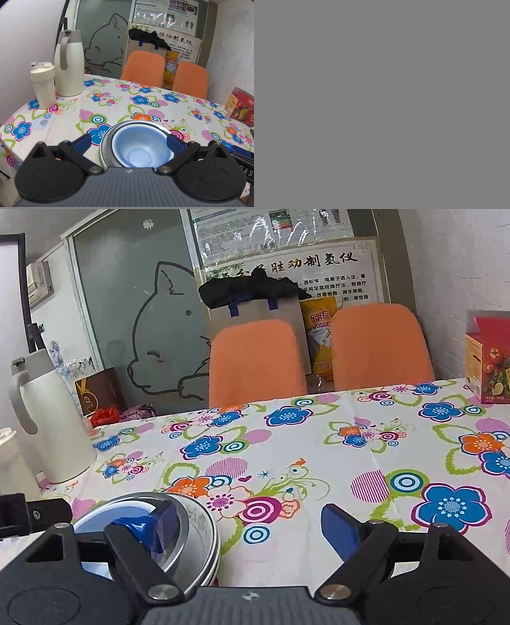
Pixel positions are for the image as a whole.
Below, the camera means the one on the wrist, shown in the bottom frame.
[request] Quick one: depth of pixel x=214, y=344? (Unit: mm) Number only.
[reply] 1099
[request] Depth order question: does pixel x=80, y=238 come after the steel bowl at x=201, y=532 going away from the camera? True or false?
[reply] True.
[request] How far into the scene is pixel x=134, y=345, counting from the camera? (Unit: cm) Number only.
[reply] 168.2
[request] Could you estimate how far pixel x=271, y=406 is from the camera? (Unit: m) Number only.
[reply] 0.610
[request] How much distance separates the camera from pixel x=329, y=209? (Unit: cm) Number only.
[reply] 114.6
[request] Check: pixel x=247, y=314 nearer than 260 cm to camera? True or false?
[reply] True.
